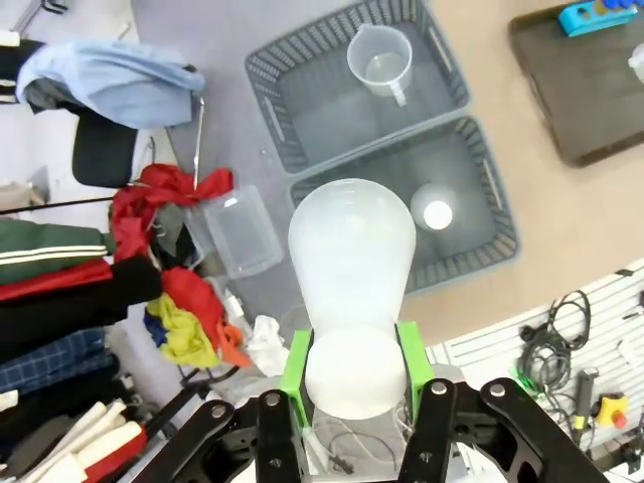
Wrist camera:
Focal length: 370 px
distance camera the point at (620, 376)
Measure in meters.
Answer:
0.680m
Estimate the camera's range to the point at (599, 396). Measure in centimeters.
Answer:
70.5cm
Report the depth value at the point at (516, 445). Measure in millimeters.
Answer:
78mm
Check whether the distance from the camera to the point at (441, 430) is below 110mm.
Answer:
Yes
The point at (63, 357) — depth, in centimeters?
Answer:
91.4cm
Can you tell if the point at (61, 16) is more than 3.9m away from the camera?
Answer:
No
